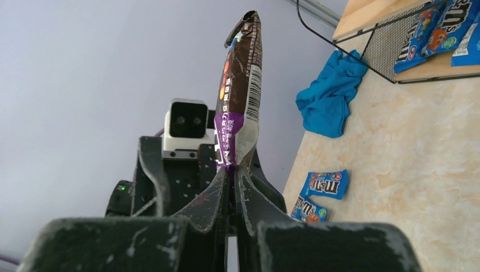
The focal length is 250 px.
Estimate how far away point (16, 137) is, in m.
0.594
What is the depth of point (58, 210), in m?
0.619
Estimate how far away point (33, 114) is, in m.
0.601
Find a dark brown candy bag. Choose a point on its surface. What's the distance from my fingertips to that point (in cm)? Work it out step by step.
Where the fingertips would meet: at (233, 171), depth ≈ 14.9 cm
Dark brown candy bag: at (237, 110), depth ≈ 13.7 cm
Ahead = object depth - fingertip depth = 13.7 - 14.9 = -1.2 cm
Right of the fingertips ≈ 0.2 cm
Down from the fingertips ≈ -3.5 cm
Straight-line distance = √(ahead² + right² + down²) = √((-1.2)² + 0.2² + (-3.5)²) = 3.7 cm
